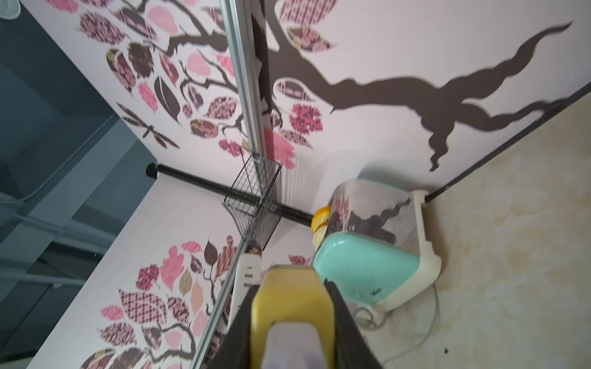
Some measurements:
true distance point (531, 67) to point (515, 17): 6.5 cm
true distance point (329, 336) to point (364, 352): 1.0 cm
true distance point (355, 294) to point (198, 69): 58.8 cm
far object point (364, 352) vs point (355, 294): Point (355, 294)
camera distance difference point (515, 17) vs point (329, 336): 16.0 cm
